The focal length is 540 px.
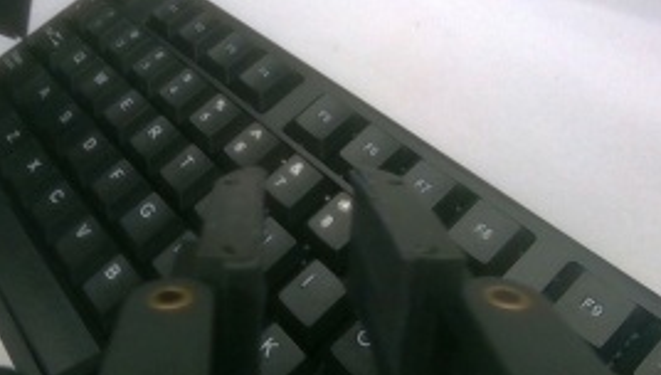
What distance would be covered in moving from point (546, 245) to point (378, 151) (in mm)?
49

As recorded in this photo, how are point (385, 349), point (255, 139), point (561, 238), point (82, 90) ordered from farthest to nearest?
point (82, 90) → point (255, 139) → point (561, 238) → point (385, 349)

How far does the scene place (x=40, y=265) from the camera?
0.15 metres

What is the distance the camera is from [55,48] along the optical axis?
0.661 feet

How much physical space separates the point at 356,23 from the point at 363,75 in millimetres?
28

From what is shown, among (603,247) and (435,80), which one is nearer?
(603,247)

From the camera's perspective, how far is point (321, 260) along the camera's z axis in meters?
0.15

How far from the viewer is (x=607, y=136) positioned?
0.18 metres

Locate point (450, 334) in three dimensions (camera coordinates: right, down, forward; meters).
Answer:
(0.015, 0.019, 0.074)

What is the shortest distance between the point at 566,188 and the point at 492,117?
33 mm

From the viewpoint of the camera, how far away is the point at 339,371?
0.423ft

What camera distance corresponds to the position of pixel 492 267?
0.14 m

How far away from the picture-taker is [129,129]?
0.576 ft

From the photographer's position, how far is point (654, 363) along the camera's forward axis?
12.0cm

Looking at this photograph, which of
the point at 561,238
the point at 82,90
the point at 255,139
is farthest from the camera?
the point at 82,90

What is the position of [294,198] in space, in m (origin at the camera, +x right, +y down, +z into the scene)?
(-0.010, 0.003, 0.151)

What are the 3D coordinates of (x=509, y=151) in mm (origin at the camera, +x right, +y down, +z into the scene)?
(56, -12, 179)

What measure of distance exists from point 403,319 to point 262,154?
0.308ft

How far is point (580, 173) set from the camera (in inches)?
6.78

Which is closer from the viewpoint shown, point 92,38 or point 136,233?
point 136,233

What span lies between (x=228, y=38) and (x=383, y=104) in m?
0.06

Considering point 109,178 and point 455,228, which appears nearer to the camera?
point 455,228

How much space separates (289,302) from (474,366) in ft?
0.25
